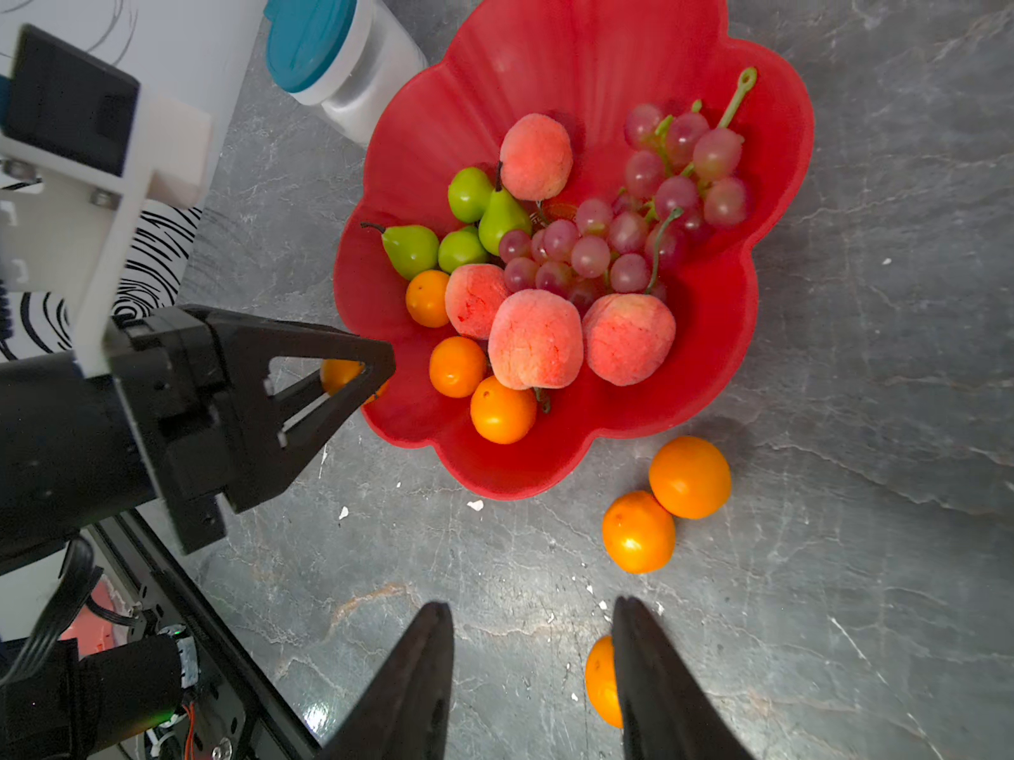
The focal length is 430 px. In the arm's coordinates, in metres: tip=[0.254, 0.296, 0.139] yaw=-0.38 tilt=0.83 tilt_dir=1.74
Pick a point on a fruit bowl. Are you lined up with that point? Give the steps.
Fruit bowl: at (566, 59)
Spot straight below the gripper: (643, 551)
Error right in the image ≈ -0.026 m
Error up in the image ≈ 0.241 m
Image right, in the arm's axes = (cos(yaw), sin(yaw)) = (cos(-0.38), sin(-0.38)) = (0.929, -0.371)
Image up, in the arm's axes = (-sin(yaw), cos(yaw)) = (0.371, 0.929)
Move = error right × image right + error up × image up = -0.026 × (0.929, -0.371) + 0.241 × (0.371, 0.929) = (0.065, 0.234) m
New position = tip + move = (0.254, 0.296) + (0.065, 0.234) = (0.319, 0.530) m
Length of the move = √(0.065² + 0.234²) = 0.243 m
Lined up (within 0.02 m)? 0.243 ≥ 0.02, so no
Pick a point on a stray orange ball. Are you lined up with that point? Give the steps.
Stray orange ball: at (600, 666)
Spot straight below the gripper: (643, 551)
Error right in the image ≈ -0.022 m
Error up in the image ≈ -0.045 m
Image right, in the arm's axes = (cos(yaw), sin(yaw)) = (cos(-0.38), sin(-0.38)) = (0.929, -0.371)
Image up, in the arm's axes = (-sin(yaw), cos(yaw)) = (0.371, 0.929)
Move = error right × image right + error up × image up = -0.022 × (0.929, -0.371) + (-0.045) × (0.371, 0.929) = (-0.037, -0.034) m
New position = tip + move = (0.254, 0.296) + (-0.037, -0.034) = (0.217, 0.262) m
Length of the move = √((-0.037)² + (-0.034)²) = 0.050 m
Lined up (within 0.02 m)? 0.050 ≥ 0.02, so no
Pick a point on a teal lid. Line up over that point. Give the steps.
Teal lid: at (308, 30)
Spot straight below the gripper: (643, 551)
Error right in the image ≈ -0.179 m
Error up in the image ≈ 0.289 m
Image right, in the arm's axes = (cos(yaw), sin(yaw)) = (cos(-0.38), sin(-0.38)) = (0.929, -0.371)
Image up, in the arm's axes = (-sin(yaw), cos(yaw)) = (0.371, 0.929)
Move = error right × image right + error up × image up = -0.179 × (0.929, -0.371) + 0.289 × (0.371, 0.929) = (-0.059, 0.335) m
New position = tip + move = (0.254, 0.296) + (-0.059, 0.335) = (0.195, 0.631) m
Length of the move = √((-0.059)² + 0.335²) = 0.340 m
Lined up before moving (within 0.02 m)? 0.340 ≥ 0.02, so no
